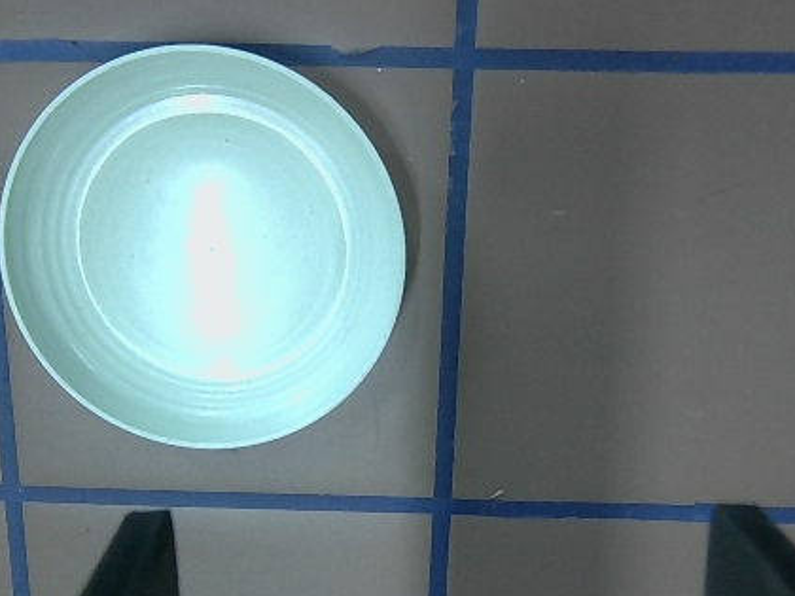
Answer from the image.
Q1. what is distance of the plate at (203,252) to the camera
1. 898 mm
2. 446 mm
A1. 2

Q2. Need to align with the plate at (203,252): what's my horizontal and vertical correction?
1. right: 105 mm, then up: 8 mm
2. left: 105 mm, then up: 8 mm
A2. 2

